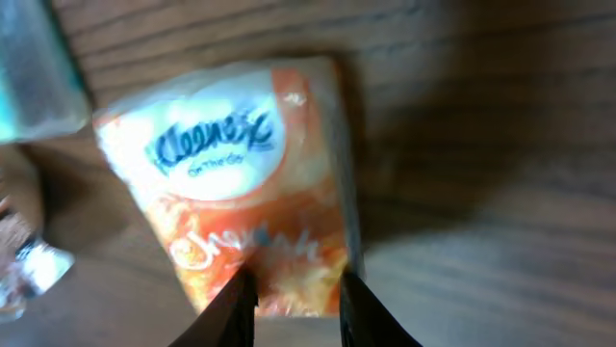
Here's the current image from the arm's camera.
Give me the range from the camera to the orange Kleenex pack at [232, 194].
7.5 cm or so.
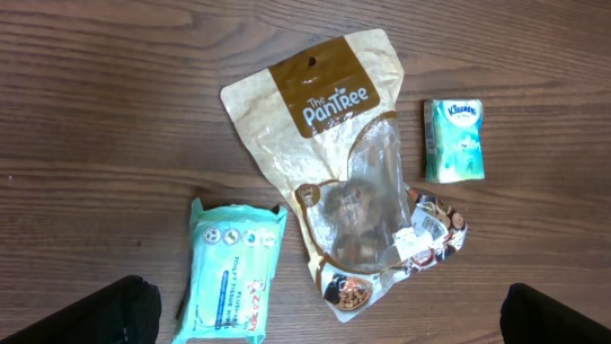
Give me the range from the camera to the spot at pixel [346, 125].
28.7 cm or so.
